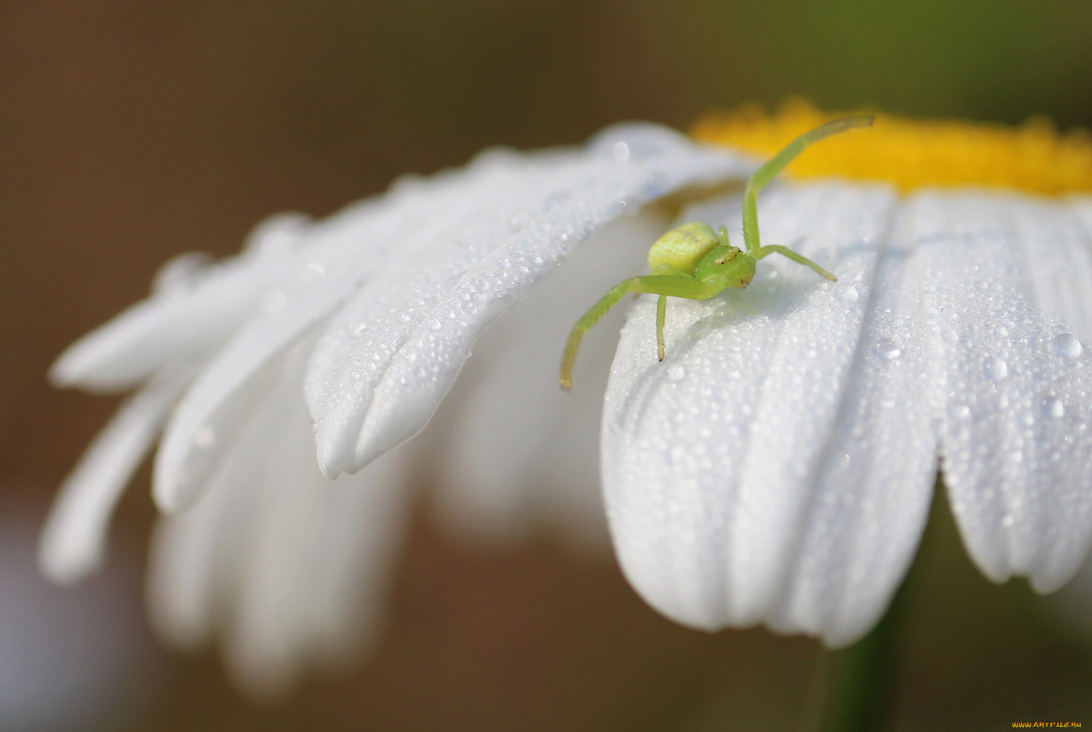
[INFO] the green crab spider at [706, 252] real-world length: 1.1 centimetres
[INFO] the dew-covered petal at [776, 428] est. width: 0.8 centimetres
